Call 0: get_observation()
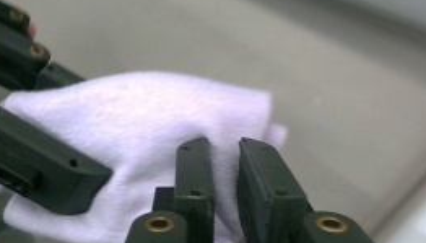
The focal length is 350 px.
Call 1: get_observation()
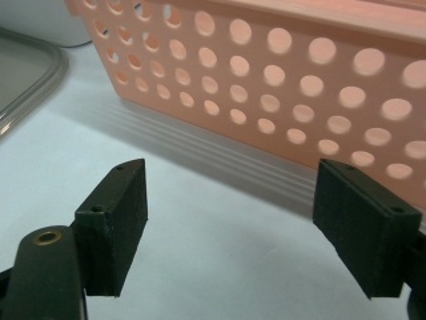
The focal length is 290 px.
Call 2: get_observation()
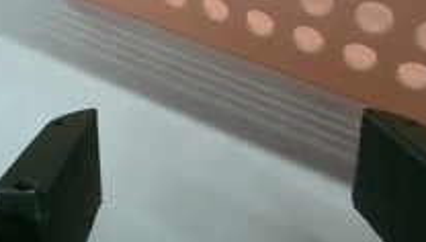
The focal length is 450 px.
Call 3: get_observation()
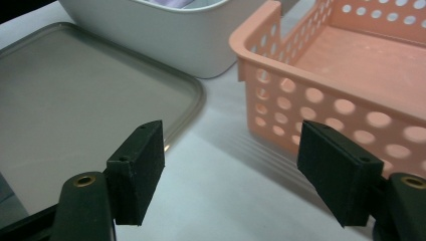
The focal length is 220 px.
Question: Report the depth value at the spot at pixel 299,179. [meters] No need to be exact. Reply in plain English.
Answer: About 0.16 meters.

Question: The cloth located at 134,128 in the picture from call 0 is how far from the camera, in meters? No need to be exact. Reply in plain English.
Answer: About 0.10 meters.

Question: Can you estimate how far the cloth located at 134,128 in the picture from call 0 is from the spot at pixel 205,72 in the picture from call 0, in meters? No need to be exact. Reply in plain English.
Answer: Somewhere around 0.08 meters.

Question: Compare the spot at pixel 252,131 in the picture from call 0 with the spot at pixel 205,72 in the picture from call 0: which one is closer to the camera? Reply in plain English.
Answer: It looks like the spot at pixel 252,131 in the picture from call 0 is nearer.

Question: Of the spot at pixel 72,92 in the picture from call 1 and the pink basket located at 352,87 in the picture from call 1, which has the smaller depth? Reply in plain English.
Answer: the pink basket located at 352,87 in the picture from call 1

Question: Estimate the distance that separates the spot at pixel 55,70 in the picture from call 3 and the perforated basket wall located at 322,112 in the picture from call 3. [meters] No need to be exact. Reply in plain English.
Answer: About 0.30 meters, straight-line.

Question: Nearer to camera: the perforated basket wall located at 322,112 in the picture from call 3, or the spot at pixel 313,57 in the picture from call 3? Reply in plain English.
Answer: The perforated basket wall located at 322,112 in the picture from call 3.

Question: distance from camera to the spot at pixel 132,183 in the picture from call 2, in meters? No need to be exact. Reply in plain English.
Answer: The spot at pixel 132,183 in the picture from call 2 sits about 0.13 meters away.

